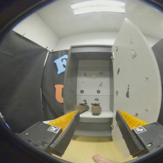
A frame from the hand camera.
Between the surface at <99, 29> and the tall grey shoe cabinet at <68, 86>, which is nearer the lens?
That's the tall grey shoe cabinet at <68, 86>.
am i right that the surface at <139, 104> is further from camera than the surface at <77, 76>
No
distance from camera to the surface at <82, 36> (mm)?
Depth: 1773 millimetres.
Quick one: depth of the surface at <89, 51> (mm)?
Somewhere near 542 millimetres.
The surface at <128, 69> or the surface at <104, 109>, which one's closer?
The surface at <128, 69>, by the look of it.
